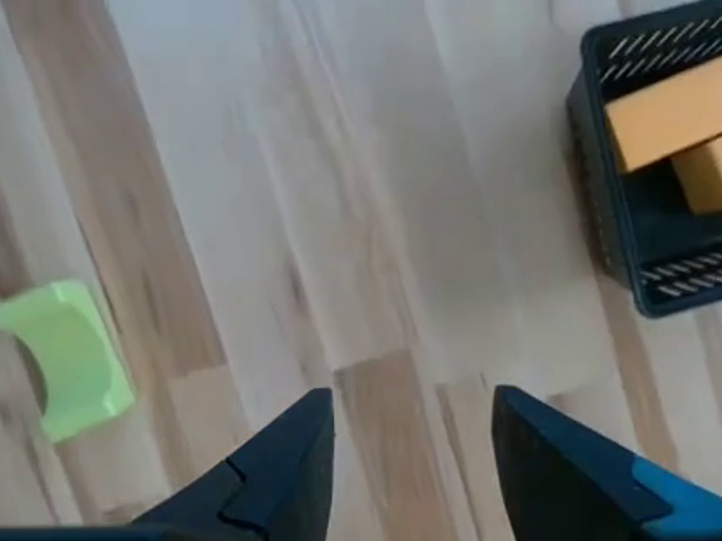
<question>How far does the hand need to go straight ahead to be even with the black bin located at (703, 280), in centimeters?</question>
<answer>12.9</answer>
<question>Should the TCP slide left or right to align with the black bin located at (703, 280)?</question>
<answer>right</answer>
